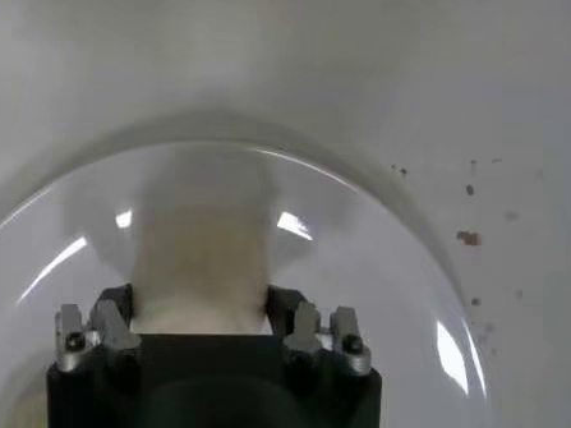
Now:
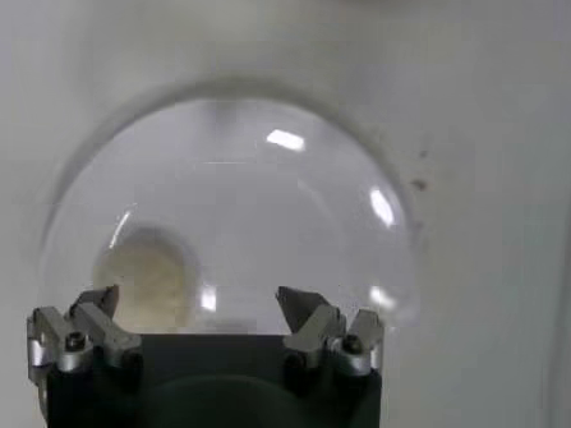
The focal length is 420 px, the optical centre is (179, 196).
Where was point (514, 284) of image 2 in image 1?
out of view
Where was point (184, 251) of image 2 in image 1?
hidden
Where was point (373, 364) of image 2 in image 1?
on the gripper
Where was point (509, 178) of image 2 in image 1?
out of view
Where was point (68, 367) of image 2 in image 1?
on the gripper
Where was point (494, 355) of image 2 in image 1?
out of view
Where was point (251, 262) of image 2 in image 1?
hidden
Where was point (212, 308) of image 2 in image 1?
out of view
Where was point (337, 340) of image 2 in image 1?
on the gripper
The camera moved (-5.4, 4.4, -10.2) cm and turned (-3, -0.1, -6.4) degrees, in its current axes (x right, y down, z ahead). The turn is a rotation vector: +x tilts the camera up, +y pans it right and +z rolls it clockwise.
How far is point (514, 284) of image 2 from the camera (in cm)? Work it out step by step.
In image 1: out of view, so can't triangulate
Depth: about 36.8 cm
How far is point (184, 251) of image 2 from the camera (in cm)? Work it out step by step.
In image 1: hidden, so can't triangulate
Depth: about 35.0 cm
